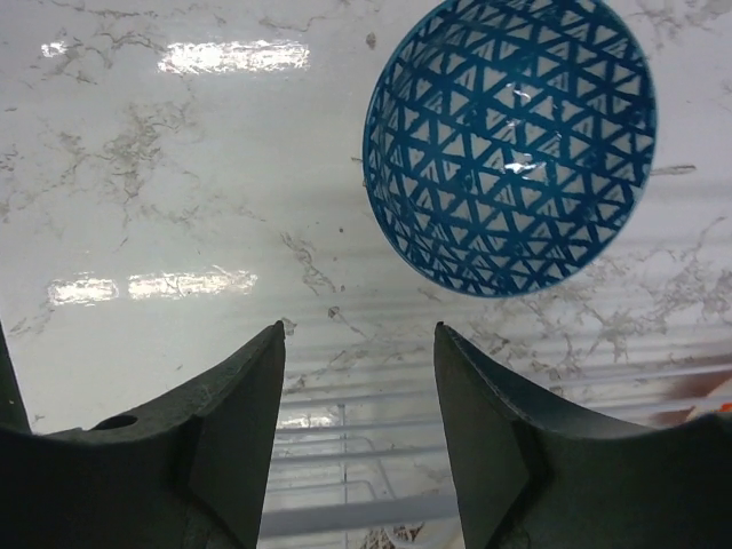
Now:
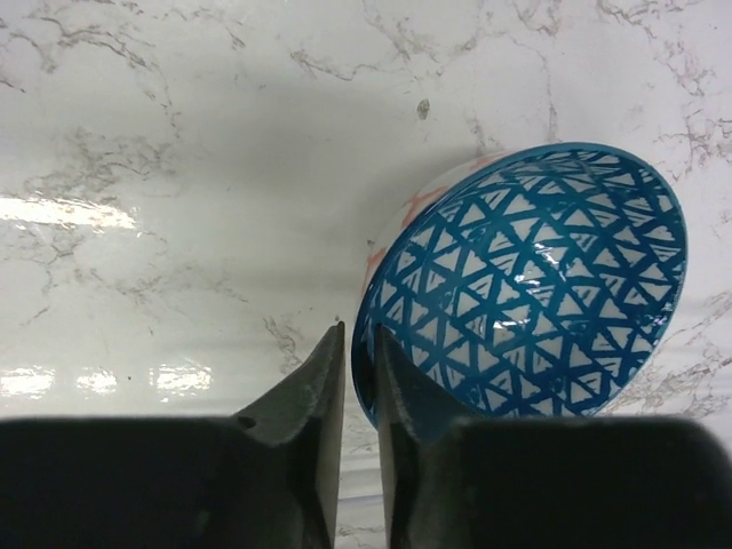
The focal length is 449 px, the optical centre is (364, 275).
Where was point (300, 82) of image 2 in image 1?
[270, 40]
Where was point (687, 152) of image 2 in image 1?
[651, 29]
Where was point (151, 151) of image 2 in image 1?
[177, 110]
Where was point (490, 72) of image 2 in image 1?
[420, 0]
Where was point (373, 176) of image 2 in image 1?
[343, 103]
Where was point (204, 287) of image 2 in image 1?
[230, 211]
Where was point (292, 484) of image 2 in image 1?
on the gripper
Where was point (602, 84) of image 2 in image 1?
out of view
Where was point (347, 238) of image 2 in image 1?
[333, 158]
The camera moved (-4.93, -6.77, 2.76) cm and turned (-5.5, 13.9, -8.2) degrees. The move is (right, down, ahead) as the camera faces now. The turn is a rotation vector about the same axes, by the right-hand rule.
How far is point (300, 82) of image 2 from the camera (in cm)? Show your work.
In image 1: (270, 40)
Lens distortion: small
With the camera's turn undone = (270, 40) rotated by (5.5, -13.9, 8.2) degrees = (182, -61)
Parallax in y = -61 - 82 = -143 px
Pixels from centre = -61 - 275 = -336 px
Depth = (focal length * move down - pixels from centre * move ahead) / parallax = (449 * (-6.77) - (-336) * 2.76) / (-143) = (-3039.73 - (-927.36)) / (-143) = -2112.37 / (-143) = 14.8 cm
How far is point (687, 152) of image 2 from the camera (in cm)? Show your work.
In image 1: (651, 29)
Lens distortion: small
With the camera's turn undone = (651, 29) rotated by (5.5, -13.9, 8.2) degrees = (557, 39)
Parallax in x = 557 - 687 = -130 px
Pixels from centre = 557 - 364 = 193 px
Depth = (focal length * move right - pixels from centre * move ahead) / parallax = (449 * (-4.93) - 193 * 2.76) / (-130) = (-2213.57 - 532.68) / (-130) = -2746.25 / (-130) = 21.1 cm
